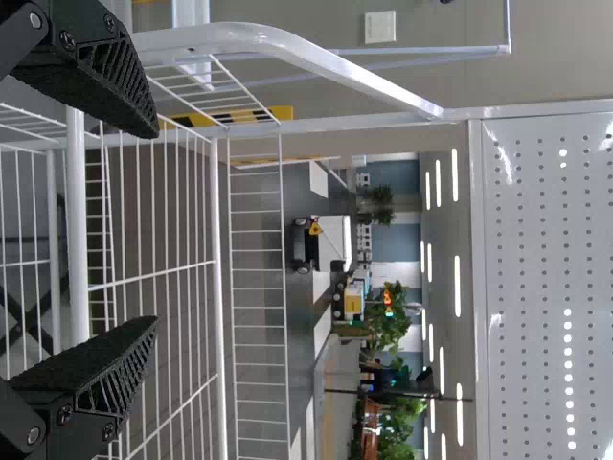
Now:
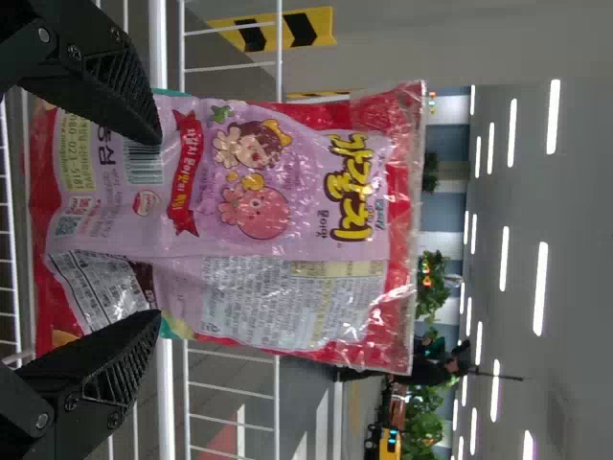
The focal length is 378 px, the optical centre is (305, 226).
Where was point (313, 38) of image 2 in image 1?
hidden
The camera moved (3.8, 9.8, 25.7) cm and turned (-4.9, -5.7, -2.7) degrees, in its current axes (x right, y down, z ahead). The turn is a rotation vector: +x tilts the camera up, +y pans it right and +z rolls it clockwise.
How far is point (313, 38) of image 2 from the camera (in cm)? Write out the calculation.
Match in image 1: hidden, so can't triangulate
Depth ≈ 130.6 cm
